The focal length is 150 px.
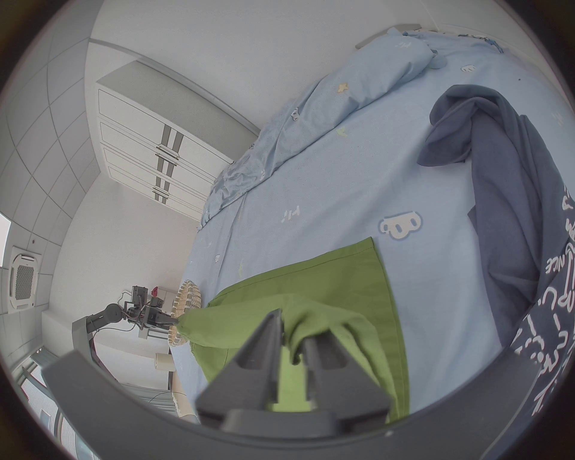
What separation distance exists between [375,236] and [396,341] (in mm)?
123

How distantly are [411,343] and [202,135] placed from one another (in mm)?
1488

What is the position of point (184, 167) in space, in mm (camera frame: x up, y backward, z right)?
(613, -1274, -995)

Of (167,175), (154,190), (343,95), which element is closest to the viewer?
(343,95)

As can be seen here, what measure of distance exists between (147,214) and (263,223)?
2.660m

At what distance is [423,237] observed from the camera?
136 mm

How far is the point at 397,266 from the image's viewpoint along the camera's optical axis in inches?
5.79

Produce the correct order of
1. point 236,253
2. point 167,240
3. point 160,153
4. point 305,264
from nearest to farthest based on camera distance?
point 305,264, point 236,253, point 160,153, point 167,240

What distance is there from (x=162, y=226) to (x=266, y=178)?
2.549 metres

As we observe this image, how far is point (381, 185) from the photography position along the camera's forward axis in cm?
19.6

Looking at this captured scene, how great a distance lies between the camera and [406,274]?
13.7cm

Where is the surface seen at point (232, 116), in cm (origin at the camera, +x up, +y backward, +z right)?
(111.8, -126.2, -53.6)

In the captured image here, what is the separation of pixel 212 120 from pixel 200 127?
0.164 m

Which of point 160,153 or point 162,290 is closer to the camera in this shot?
point 160,153

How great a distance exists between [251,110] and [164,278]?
10.132ft

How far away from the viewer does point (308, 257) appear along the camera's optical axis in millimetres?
249

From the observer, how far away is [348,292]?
173 millimetres

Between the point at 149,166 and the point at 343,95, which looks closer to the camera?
the point at 343,95

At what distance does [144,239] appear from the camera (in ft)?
6.625

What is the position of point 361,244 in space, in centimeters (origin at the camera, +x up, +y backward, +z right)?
(-1.7, -18.7, 9.6)

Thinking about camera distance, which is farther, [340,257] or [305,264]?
[305,264]

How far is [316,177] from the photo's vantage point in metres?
0.323

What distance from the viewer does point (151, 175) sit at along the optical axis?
1.396 meters
